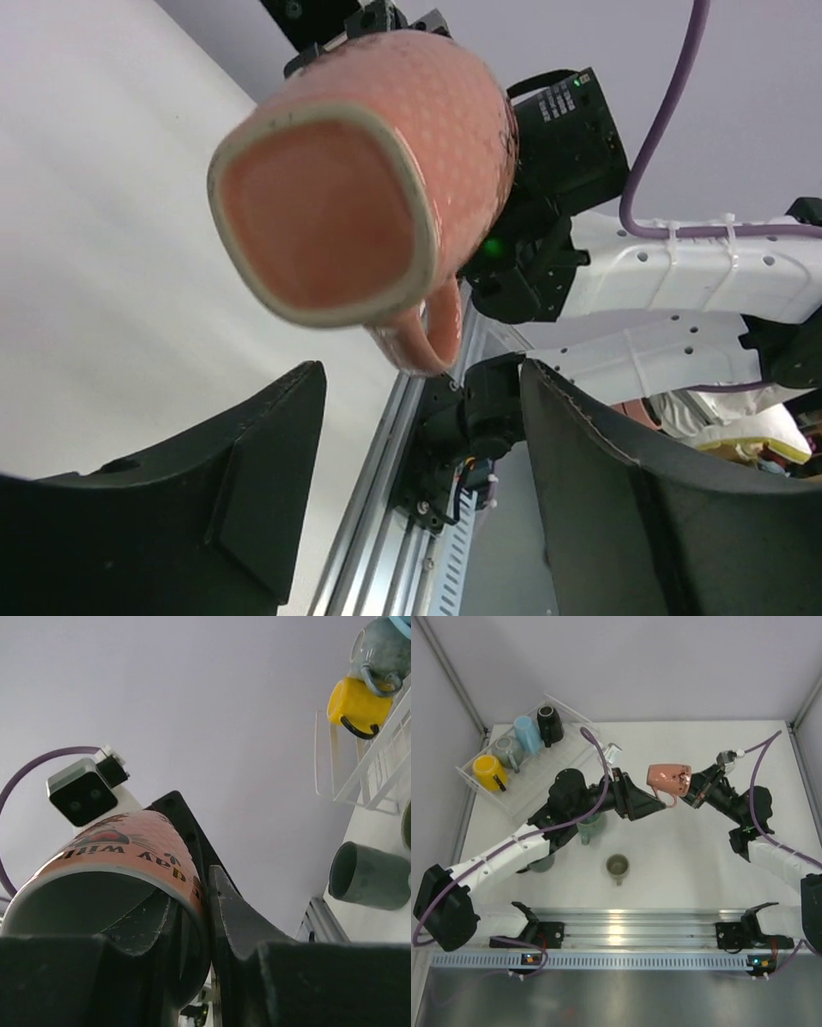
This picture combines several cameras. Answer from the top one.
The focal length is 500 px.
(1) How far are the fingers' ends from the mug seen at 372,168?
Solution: It measures 69 millimetres.
